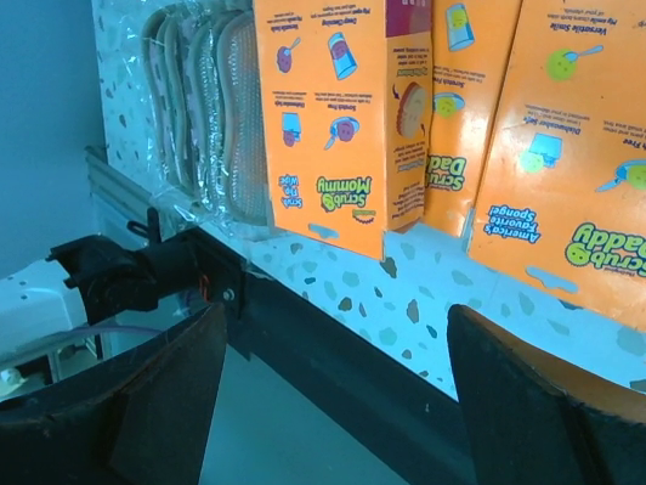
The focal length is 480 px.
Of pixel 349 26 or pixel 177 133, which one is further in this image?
pixel 177 133

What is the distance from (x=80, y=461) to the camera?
0.066 m

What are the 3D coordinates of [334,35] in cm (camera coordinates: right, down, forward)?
(0.6, -10.7, 25.1)

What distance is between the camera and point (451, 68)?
0.837 feet

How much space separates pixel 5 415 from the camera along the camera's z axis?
0.061 metres

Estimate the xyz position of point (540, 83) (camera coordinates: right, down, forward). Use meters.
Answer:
(0.105, -0.076, 0.226)

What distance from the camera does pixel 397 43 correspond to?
23.5 cm

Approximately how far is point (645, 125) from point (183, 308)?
57.2 centimetres

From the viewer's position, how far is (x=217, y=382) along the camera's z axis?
137mm

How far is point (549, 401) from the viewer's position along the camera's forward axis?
0.244ft

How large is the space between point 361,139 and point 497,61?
7.8 centimetres

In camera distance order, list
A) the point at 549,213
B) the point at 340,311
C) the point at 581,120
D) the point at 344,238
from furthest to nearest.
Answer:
the point at 340,311, the point at 344,238, the point at 549,213, the point at 581,120

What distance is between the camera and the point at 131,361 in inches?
3.77

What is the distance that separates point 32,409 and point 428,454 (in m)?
0.391

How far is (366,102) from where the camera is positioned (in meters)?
0.249

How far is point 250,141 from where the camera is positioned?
0.327 m

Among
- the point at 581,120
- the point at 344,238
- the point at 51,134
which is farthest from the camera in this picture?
the point at 51,134

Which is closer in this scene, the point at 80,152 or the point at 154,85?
the point at 154,85

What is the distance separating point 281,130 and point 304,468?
1.362ft

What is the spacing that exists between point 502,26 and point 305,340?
343 mm

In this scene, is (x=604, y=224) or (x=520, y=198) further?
(x=520, y=198)

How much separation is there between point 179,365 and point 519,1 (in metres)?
0.221

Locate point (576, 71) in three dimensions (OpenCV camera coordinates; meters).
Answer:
(0.115, -0.078, 0.214)
